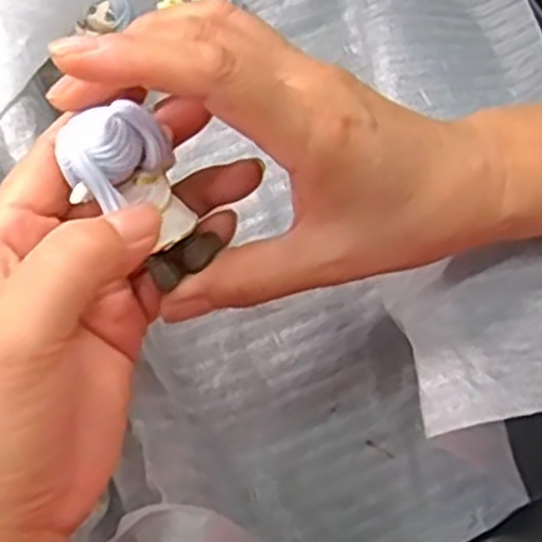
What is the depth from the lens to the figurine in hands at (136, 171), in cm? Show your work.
Opposite edges: (82, 112), (190, 276)
Physical size parallel to the image plane: about 6.2 cm
Size in pixels = sqrt((190 - 82)^2 + (276 - 112)^2) = 196 px
Focal length: about 810 px
Depth = focal length * physical size / size in pixels = 810 * 6.2 / 196 = 25.6 cm
